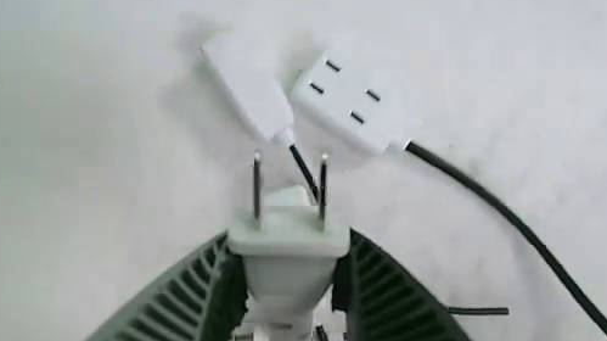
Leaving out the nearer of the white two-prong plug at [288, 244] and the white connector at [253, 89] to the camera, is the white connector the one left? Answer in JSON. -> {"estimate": "yes"}
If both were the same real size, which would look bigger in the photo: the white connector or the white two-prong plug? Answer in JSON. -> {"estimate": "the white two-prong plug"}
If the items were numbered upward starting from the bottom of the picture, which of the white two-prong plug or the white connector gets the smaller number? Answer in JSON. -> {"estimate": "the white two-prong plug"}
